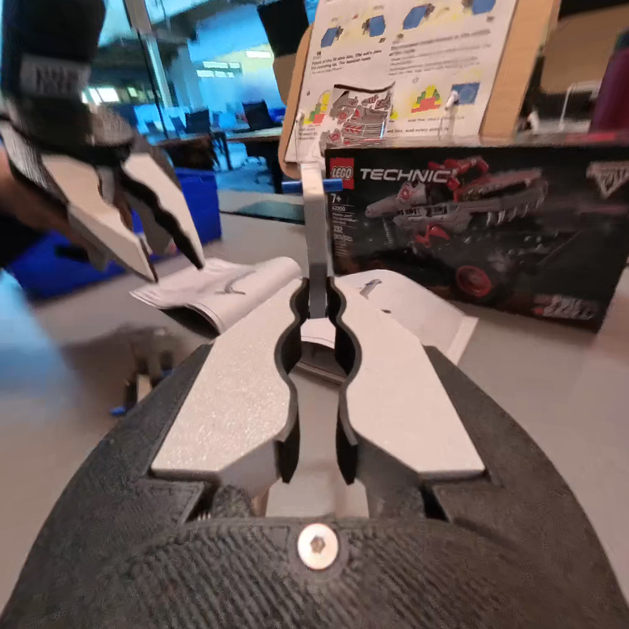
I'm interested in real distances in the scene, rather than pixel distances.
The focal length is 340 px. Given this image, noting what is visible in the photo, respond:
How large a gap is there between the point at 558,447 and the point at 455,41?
0.43 m

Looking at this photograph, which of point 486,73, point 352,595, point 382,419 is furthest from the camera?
point 486,73

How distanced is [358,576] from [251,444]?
0.03 m

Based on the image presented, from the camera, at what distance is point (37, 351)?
33.4 centimetres

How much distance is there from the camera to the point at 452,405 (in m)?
0.08

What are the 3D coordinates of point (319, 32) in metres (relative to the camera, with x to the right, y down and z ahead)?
(0.009, -0.417, 0.496)

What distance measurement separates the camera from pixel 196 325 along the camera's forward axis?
1.132 feet

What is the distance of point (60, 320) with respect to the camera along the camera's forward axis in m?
0.39

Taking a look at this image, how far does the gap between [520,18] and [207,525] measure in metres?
0.50

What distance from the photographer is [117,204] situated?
273 mm

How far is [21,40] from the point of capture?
197 mm

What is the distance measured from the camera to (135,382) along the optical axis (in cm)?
23.9

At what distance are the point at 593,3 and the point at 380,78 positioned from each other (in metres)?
1.25

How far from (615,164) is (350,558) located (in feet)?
0.95

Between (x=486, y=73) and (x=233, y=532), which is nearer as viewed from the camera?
(x=233, y=532)

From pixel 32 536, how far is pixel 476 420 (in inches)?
9.08

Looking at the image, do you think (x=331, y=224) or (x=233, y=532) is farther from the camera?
(x=331, y=224)

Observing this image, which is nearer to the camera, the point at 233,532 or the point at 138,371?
the point at 233,532

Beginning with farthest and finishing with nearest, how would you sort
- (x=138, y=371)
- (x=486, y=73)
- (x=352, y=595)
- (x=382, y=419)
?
(x=486, y=73), (x=138, y=371), (x=382, y=419), (x=352, y=595)

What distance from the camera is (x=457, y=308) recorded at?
32.5cm

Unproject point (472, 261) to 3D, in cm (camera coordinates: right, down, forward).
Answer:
(14.4, -4.8, 30.5)

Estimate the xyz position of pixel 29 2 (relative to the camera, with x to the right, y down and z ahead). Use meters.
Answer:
(-0.153, -0.168, 0.182)

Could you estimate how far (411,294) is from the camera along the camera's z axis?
0.30 metres
